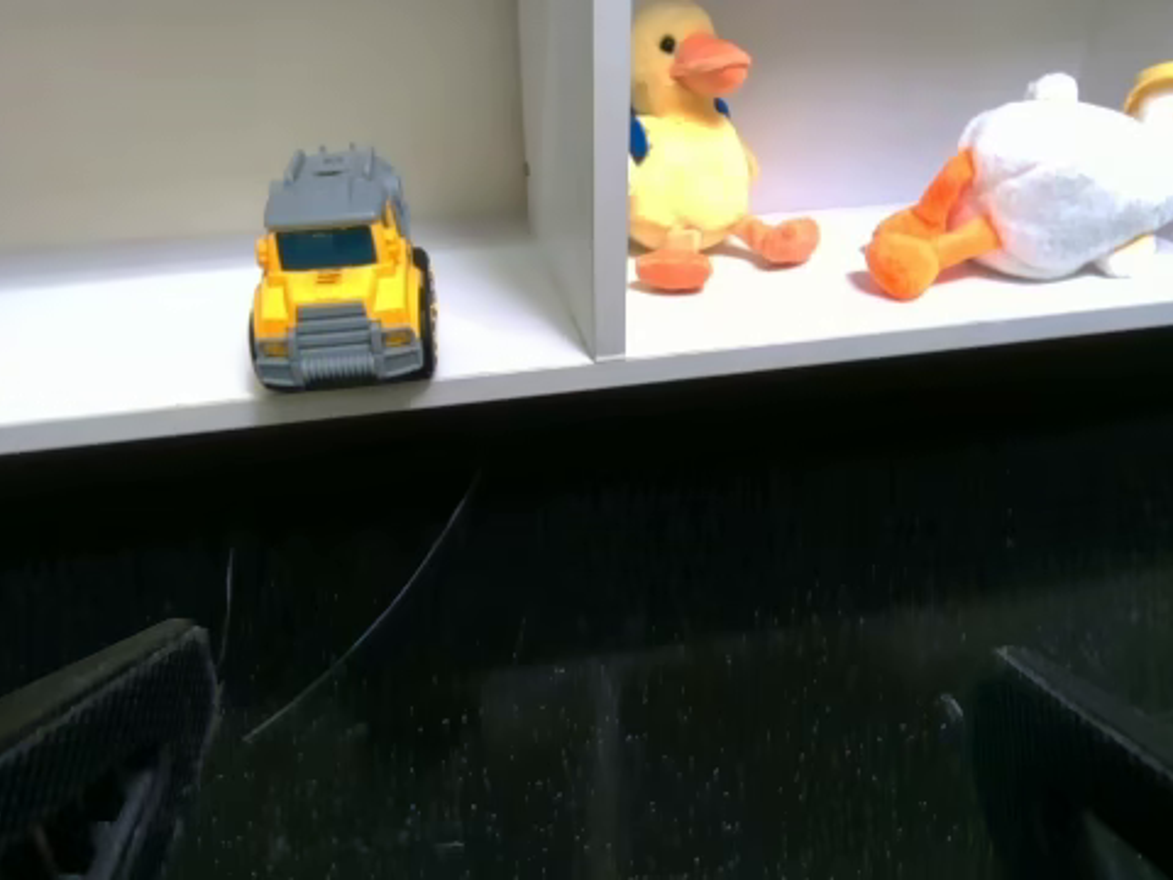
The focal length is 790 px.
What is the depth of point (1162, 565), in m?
0.335
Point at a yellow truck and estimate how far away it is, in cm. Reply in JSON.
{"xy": [348, 294], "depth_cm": 25.9}
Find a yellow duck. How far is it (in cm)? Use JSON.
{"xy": [690, 162], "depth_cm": 35.5}
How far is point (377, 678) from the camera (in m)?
0.300
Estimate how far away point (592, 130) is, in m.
0.276
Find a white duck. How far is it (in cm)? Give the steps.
Position in the image: (1069, 174)
Opposite edges: (1052, 77), (1074, 271)
Apparent size = √((1074 - 1052)² + (271 - 77)²) = 195 px
Real size ≈ 8.7 cm
Depth = focal length × real size / apparent size = 790 × 8.7 / 195 = 35.2 cm
